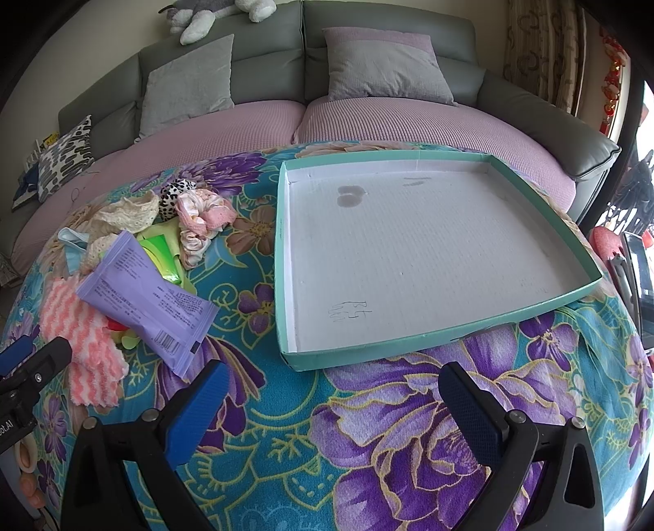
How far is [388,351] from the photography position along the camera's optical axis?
0.455ft

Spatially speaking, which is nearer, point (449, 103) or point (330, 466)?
point (330, 466)

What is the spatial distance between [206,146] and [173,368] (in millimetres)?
472

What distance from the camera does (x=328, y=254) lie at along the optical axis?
208 millimetres

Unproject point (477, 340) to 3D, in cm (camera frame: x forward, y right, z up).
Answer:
(15.8, 10.6, -3.8)

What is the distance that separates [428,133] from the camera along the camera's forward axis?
0.412 meters

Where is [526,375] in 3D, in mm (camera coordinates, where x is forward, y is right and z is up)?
(137, 145, -64)

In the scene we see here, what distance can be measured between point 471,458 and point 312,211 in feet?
0.818

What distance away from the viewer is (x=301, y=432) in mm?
131

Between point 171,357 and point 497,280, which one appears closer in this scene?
point 171,357

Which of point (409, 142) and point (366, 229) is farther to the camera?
point (409, 142)

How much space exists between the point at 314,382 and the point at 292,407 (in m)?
0.021

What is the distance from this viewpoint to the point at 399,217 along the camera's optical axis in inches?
9.11

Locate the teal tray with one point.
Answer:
(286, 261)

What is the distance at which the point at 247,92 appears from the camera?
676mm

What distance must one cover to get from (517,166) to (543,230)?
35.2 centimetres

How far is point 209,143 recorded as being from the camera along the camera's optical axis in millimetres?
428

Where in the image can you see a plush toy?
(204,15)

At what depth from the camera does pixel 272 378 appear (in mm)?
152
